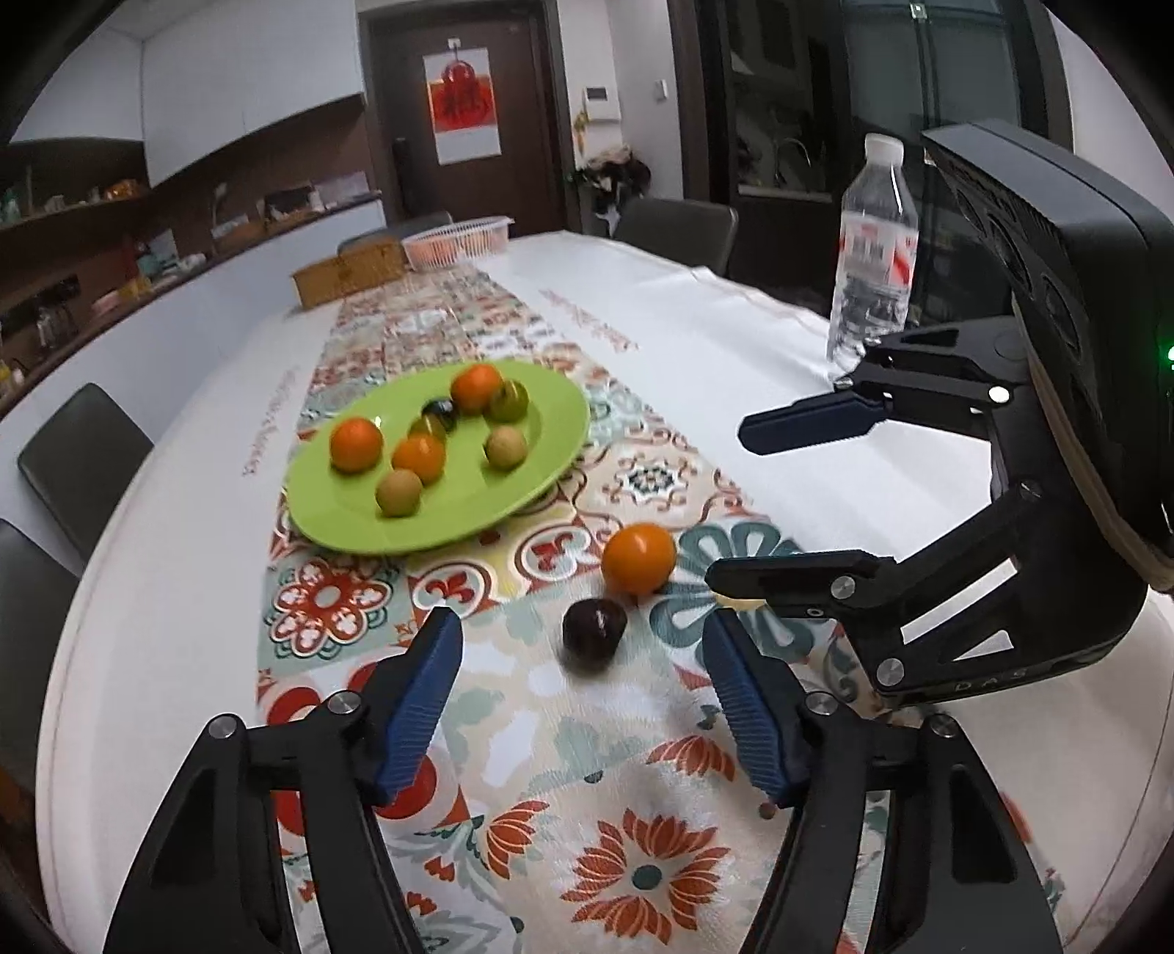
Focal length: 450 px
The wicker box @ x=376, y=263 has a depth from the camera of 820 mm.
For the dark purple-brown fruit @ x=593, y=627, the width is 24 mm.
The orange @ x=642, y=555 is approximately 33 mm in width.
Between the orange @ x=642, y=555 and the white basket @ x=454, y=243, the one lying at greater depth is the white basket.
